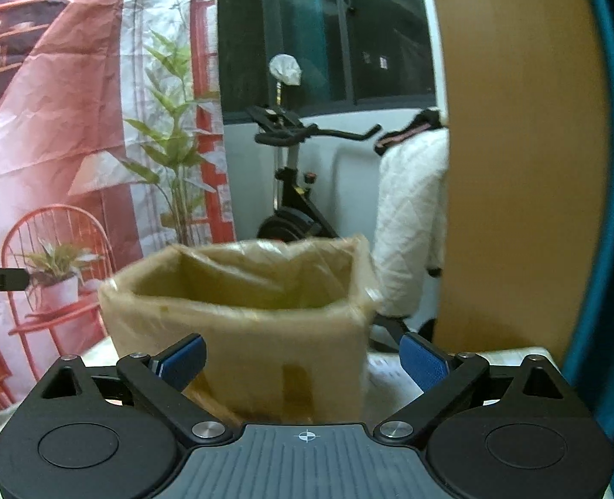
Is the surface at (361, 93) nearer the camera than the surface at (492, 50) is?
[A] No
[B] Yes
[A]
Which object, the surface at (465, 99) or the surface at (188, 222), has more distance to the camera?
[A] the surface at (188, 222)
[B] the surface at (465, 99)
[A]
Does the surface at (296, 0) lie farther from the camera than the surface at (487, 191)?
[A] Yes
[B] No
[A]
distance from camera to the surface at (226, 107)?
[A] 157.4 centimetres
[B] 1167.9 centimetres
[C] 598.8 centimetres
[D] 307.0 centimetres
[A]
